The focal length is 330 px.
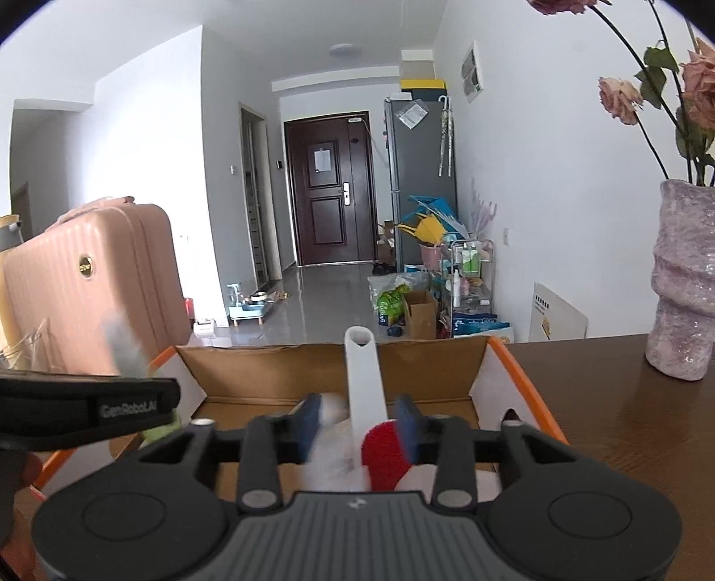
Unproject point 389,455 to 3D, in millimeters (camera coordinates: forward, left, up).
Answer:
(187, -18, -79)

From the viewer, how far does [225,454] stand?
8.4 cm

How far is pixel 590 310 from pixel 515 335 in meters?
0.675

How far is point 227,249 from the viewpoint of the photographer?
274.0cm

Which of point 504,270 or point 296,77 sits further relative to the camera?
point 296,77

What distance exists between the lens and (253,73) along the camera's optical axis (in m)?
2.904

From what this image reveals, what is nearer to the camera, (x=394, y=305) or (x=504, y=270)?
(x=504, y=270)

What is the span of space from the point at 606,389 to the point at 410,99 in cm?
283.5

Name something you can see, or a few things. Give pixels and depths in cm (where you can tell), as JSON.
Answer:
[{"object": "blurred white bottle", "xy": [333, 447]}, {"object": "white long handle", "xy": [364, 376], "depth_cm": 25.1}]

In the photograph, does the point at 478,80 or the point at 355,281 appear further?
the point at 355,281

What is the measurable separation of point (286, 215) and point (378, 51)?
2.475 metres

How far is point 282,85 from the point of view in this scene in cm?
350.3

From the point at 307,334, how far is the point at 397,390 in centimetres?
226.7

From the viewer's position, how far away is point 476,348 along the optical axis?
0.295 metres

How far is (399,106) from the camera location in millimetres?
2346

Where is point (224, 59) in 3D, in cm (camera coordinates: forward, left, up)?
(219.8, 126.3, 248.5)

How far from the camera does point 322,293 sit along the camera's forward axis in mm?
3487

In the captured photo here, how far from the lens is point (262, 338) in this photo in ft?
8.223
